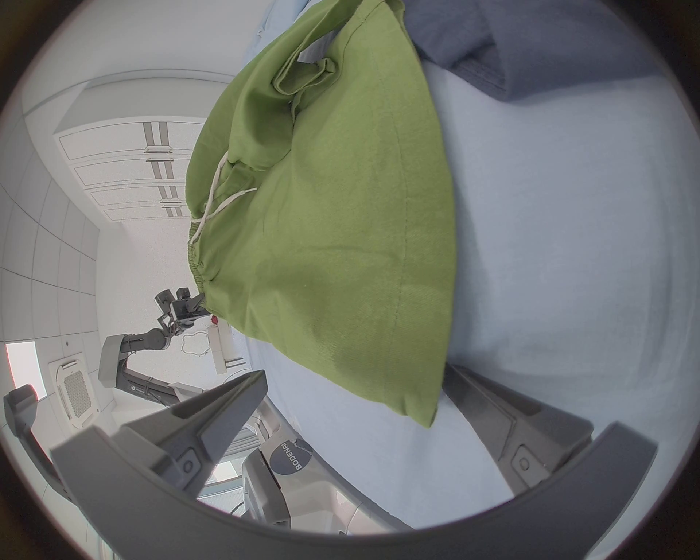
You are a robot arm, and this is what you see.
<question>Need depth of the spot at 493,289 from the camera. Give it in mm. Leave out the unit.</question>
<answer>55</answer>
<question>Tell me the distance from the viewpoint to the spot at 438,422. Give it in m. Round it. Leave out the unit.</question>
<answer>0.07</answer>
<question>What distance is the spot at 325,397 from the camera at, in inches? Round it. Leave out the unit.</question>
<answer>6</answer>
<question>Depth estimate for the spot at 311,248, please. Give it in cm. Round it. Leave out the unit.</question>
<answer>14</answer>
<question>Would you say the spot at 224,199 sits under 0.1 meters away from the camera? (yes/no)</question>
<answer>No.</answer>
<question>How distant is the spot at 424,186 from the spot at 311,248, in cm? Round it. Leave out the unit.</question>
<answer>9</answer>
